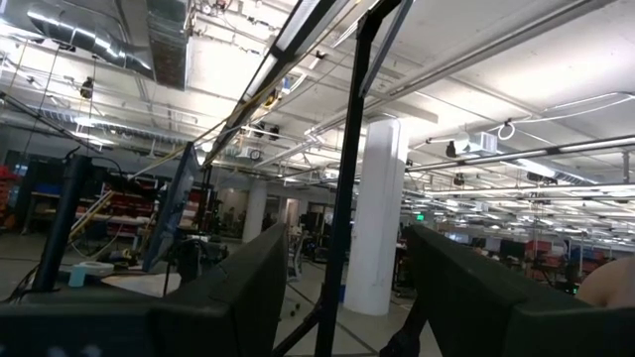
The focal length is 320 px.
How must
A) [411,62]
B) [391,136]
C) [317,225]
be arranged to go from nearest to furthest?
[411,62]
[391,136]
[317,225]

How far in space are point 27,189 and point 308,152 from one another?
352.4 cm

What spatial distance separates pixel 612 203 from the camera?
4.42m

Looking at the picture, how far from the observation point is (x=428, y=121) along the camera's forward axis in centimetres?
337.3

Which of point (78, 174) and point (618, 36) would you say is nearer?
point (78, 174)

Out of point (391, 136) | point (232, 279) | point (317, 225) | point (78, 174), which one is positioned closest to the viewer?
point (232, 279)

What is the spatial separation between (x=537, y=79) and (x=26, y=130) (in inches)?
224.60

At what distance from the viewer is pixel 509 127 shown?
3296mm

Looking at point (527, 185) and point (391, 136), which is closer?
point (391, 136)

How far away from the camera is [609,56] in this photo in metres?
2.15

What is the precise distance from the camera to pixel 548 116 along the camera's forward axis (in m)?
3.02

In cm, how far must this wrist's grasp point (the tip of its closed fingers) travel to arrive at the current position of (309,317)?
71.4

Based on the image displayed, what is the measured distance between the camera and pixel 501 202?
15.414 feet

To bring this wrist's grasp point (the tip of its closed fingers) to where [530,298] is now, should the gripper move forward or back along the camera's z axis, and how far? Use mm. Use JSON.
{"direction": "back", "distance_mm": 51}

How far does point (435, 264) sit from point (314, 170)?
439.8 centimetres

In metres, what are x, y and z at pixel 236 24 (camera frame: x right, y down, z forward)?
(-0.619, -1.161, 2.359)

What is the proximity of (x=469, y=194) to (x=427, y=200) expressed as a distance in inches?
23.81

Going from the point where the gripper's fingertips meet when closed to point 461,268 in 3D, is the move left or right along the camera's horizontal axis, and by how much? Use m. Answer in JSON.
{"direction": "right", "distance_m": 0.022}

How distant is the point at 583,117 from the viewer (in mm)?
2941

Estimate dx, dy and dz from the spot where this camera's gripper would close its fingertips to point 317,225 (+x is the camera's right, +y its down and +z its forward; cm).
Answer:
(-5.9, 59.5, 437.4)

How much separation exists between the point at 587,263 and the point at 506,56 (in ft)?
11.93

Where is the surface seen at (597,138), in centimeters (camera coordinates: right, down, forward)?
(285.8, -44.5, 327.7)

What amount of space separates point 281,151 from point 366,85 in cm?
376.7

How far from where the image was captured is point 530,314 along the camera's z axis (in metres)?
0.05

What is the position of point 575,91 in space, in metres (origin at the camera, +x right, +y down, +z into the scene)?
(2.089, -0.734, 2.599)

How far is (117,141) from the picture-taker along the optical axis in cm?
435.2

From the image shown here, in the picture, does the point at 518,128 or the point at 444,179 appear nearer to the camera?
the point at 518,128
